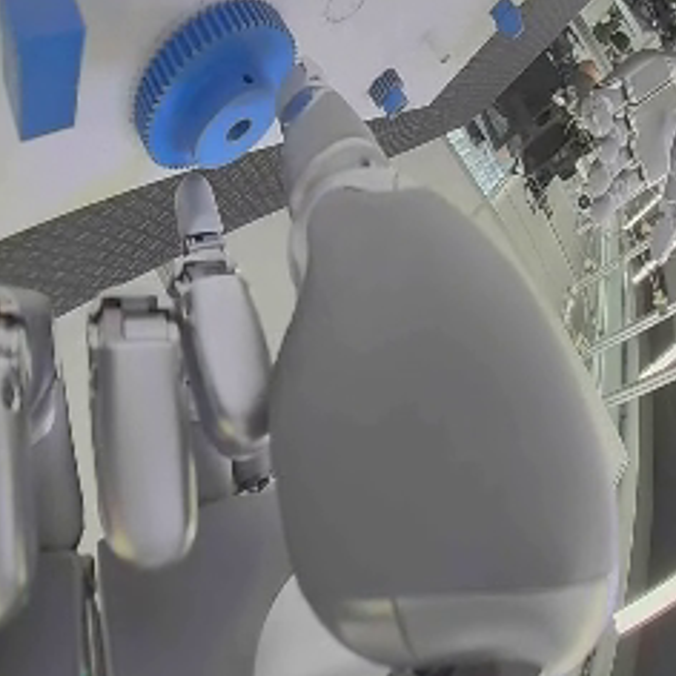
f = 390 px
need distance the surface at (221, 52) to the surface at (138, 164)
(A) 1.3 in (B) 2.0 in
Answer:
(B)
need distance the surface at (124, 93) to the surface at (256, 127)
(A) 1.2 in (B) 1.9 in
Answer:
(B)
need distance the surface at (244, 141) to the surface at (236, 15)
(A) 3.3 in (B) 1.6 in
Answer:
(B)
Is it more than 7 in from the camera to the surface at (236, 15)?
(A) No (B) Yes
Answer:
(A)
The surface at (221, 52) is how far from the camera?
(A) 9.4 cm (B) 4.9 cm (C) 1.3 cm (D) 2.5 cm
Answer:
(A)
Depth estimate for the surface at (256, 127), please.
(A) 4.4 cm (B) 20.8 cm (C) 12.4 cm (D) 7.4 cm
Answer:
(C)
